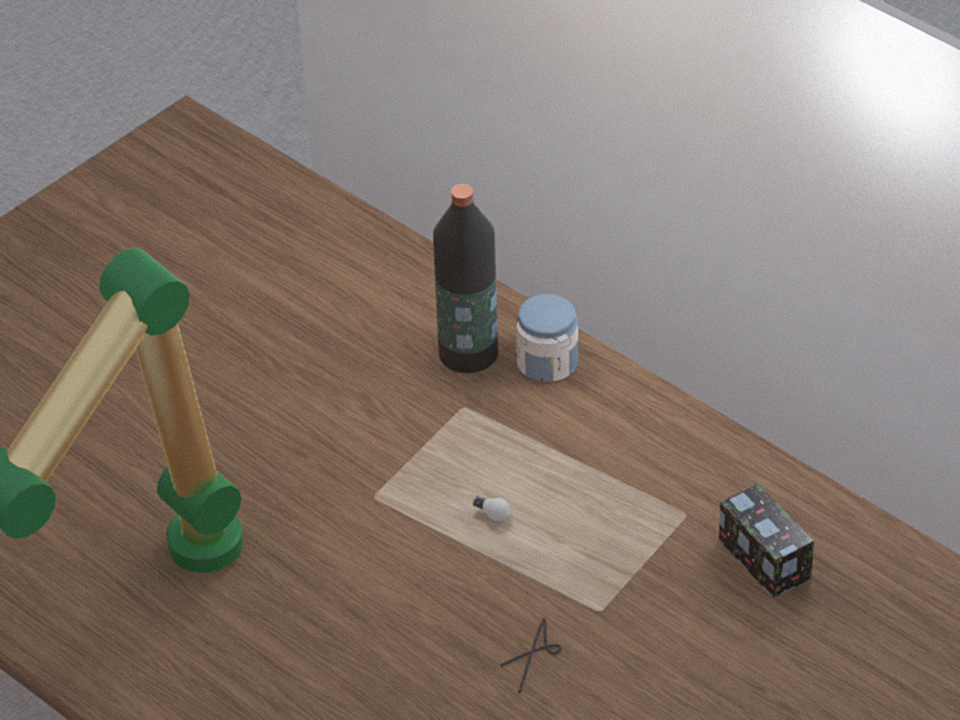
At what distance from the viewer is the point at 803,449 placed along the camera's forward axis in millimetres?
4824

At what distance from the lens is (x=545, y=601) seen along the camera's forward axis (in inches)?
165.12

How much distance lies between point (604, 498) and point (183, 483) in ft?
1.964

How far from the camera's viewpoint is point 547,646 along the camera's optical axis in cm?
413.1

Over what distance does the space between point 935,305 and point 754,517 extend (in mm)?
461

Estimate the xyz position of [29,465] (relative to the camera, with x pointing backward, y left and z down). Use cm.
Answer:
(-376.2, 54.6, 12.8)

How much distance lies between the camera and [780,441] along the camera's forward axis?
4.855 metres

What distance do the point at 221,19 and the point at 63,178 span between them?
54.81 inches

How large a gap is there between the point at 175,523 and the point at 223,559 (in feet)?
0.293

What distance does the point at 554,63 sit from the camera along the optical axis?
473.7 centimetres

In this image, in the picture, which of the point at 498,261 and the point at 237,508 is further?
the point at 498,261

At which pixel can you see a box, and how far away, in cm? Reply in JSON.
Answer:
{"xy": [766, 540], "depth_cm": 416.0}

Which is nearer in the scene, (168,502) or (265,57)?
(168,502)

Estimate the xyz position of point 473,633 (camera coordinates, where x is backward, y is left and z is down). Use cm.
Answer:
(-415.6, 0.9, 36.6)

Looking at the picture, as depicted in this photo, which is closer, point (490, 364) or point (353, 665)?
point (353, 665)

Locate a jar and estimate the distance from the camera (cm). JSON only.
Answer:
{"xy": [547, 338], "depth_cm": 444.0}

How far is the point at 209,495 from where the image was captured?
4.155 metres

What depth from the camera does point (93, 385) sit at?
12.547 feet

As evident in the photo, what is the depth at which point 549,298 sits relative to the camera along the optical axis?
4483mm
